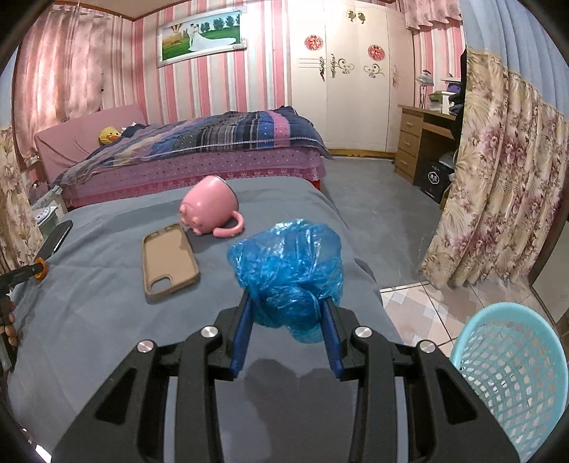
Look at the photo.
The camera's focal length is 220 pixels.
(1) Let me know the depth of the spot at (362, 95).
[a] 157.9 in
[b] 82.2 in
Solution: b
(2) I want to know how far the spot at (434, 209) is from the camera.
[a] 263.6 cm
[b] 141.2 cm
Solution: b
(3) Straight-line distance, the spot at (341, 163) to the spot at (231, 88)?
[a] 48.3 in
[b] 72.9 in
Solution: b
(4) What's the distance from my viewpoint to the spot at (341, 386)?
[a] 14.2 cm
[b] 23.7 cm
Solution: a
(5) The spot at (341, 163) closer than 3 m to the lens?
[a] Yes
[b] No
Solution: a
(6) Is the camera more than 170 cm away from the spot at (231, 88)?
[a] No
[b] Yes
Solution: b
